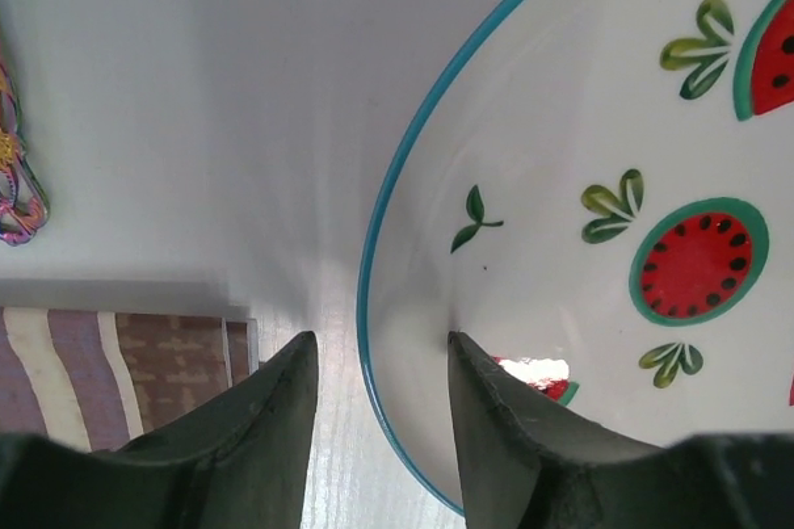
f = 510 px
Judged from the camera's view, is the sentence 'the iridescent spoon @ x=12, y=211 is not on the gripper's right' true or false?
true
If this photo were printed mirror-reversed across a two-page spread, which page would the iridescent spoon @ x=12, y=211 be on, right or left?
right
